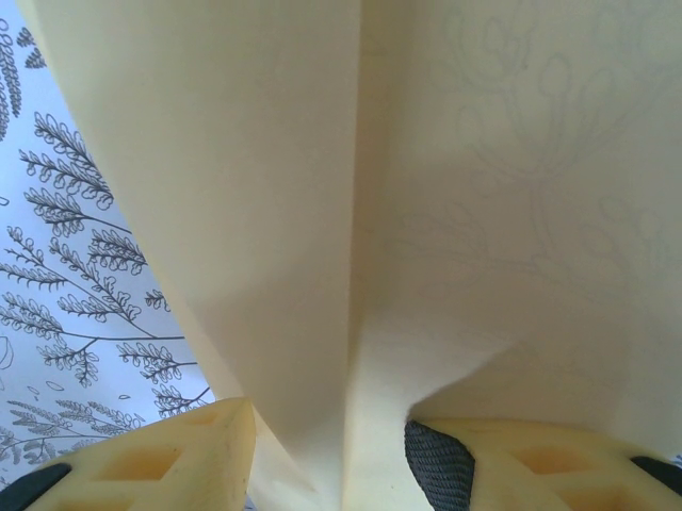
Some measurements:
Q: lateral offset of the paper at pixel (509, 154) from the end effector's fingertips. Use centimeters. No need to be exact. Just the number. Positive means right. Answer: 2
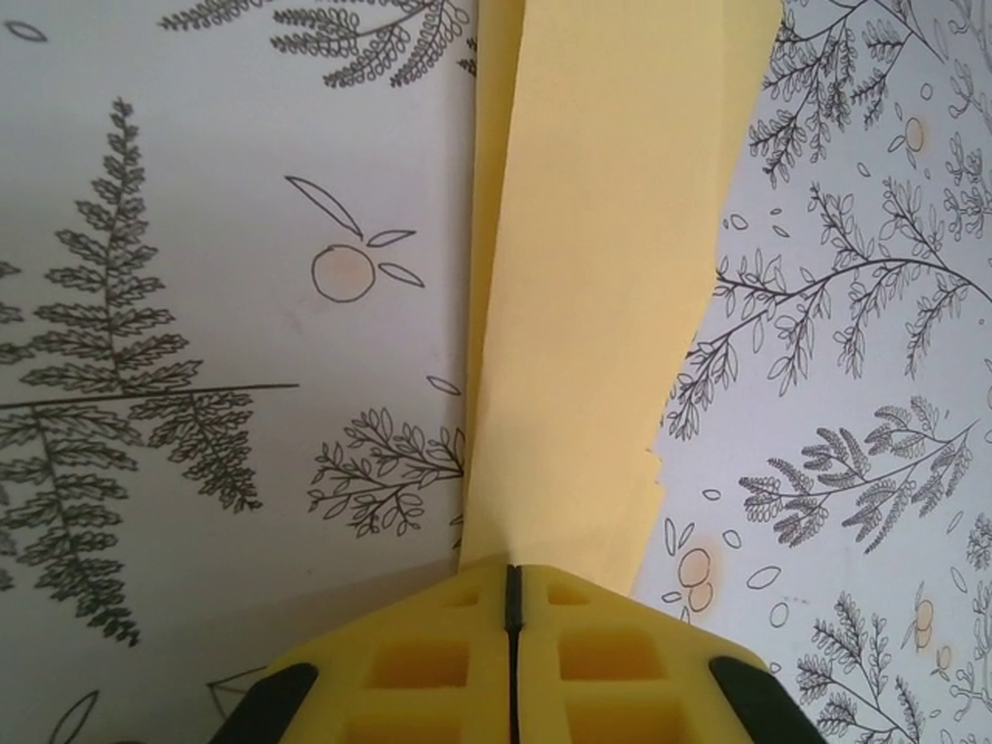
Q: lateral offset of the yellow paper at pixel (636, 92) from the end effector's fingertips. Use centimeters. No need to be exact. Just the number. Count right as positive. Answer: 2
